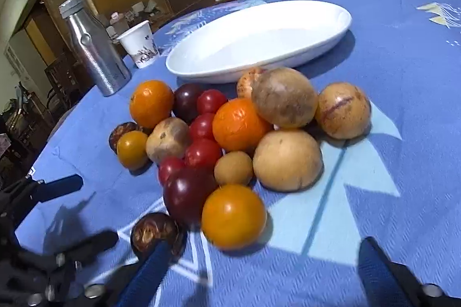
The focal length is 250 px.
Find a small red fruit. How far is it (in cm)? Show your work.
Position in the image: (211, 99)
Opposite edges: (198, 112), (220, 91)
Apparent span = sqrt((220 - 198)^2 + (112 - 91)^2) = 30 px
Physical span: about 2.7 cm
Depth = focal length * physical span / apparent span = 250 * 2.7 / 30 = 22.5 cm
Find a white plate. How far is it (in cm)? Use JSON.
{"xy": [288, 33], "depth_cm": 31.3}
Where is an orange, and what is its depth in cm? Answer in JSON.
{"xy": [151, 99], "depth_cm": 19.6}
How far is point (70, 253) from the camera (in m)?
0.114
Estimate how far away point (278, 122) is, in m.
0.153
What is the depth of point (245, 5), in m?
0.486
